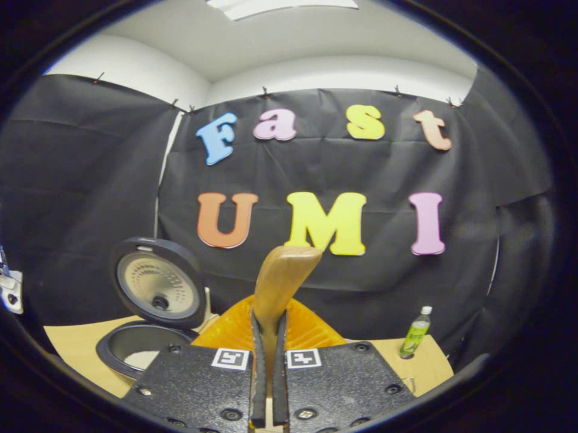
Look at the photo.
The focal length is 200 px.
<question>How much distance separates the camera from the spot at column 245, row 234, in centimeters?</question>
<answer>85.0 cm</answer>
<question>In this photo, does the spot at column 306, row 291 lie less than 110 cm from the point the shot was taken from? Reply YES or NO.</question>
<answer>YES</answer>
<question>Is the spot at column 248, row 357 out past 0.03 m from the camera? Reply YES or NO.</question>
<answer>YES</answer>
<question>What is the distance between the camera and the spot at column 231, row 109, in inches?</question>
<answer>38.5 in</answer>
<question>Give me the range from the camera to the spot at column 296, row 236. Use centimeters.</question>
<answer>82.3 cm</answer>
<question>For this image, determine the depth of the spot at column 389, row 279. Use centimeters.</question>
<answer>71.7 cm</answer>
